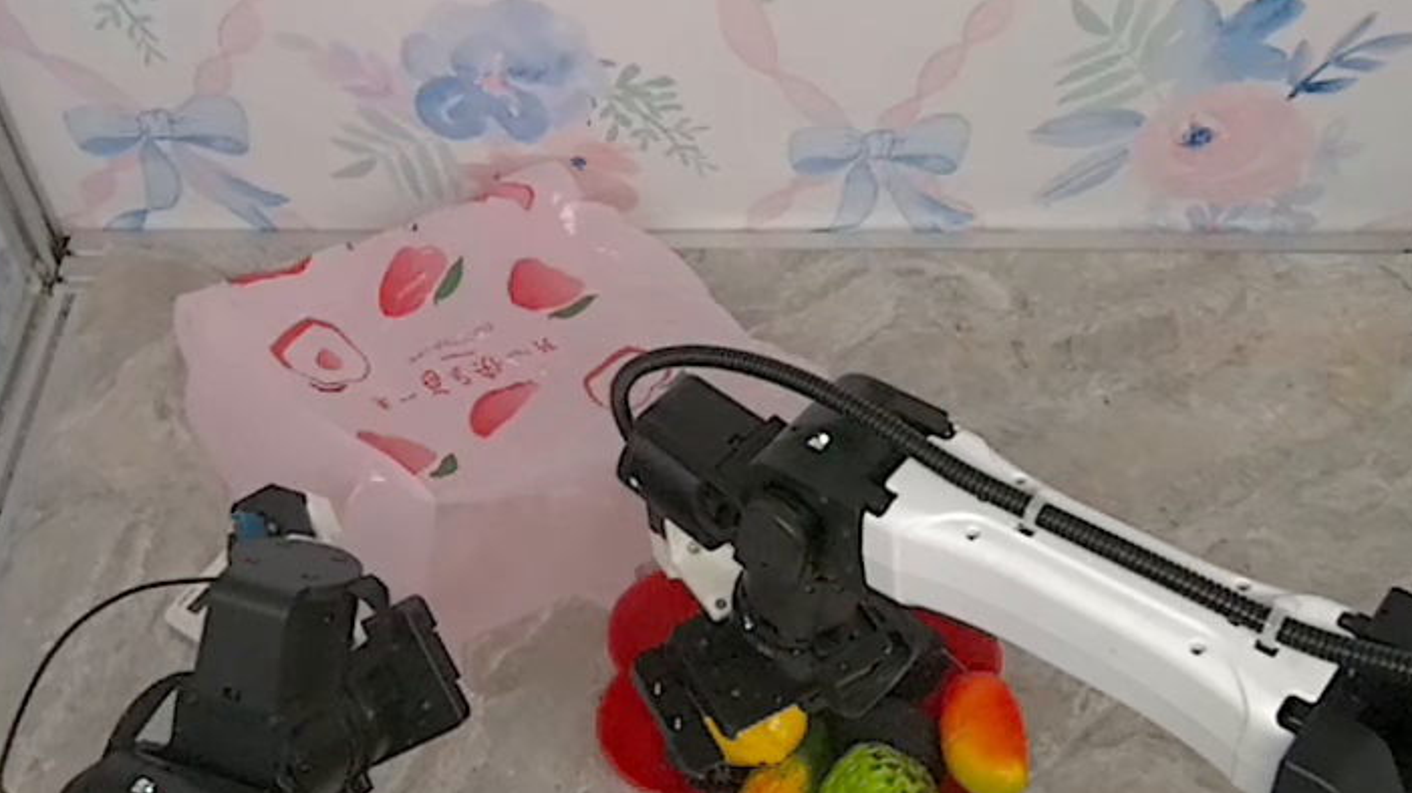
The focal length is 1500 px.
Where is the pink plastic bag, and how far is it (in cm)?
(444, 385), 98.0 cm
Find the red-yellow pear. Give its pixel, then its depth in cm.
(987, 741), 87.5 cm
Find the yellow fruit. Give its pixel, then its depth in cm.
(776, 737), 86.1 cm
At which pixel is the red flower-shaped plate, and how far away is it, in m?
(633, 747), 0.919 m
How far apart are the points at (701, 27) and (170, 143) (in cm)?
44.2
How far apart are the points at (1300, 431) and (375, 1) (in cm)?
76.1
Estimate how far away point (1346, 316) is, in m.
1.207
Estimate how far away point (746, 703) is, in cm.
75.1
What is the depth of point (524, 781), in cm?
94.6
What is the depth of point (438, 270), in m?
1.027
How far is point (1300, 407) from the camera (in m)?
1.148
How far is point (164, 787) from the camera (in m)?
0.582
